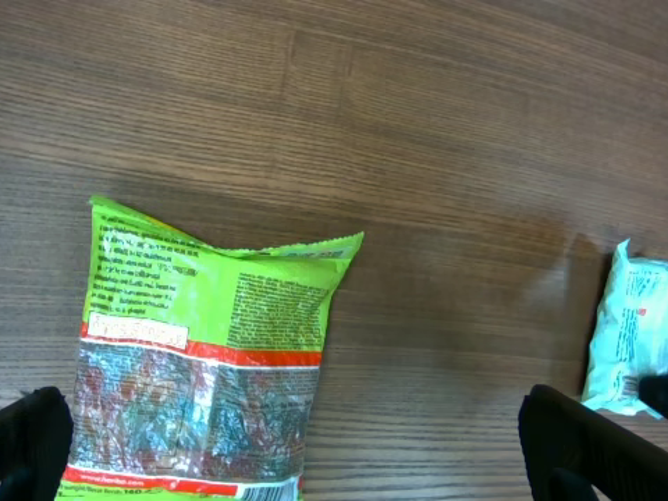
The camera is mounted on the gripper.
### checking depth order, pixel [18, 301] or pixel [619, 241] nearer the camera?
pixel [18, 301]

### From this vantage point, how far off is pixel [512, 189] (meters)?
approx. 0.321 metres

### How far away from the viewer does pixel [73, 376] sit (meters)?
approx. 0.229 metres

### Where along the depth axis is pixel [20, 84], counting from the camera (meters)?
approx. 0.213 metres

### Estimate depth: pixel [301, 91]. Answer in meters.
approx. 0.265 metres

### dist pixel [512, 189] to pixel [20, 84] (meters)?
approx. 0.303 metres

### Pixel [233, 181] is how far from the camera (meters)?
approx. 0.253 metres

